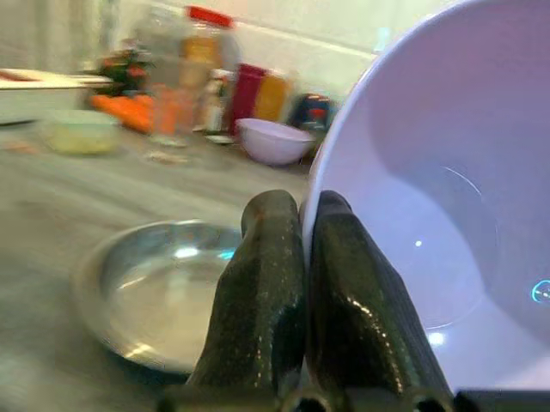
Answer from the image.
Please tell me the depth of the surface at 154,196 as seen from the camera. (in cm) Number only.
42.2
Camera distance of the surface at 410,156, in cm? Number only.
12.5
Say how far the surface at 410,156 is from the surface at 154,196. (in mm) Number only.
355
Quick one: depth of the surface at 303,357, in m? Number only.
0.069
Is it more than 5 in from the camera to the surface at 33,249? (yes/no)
Yes
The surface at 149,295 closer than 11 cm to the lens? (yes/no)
No
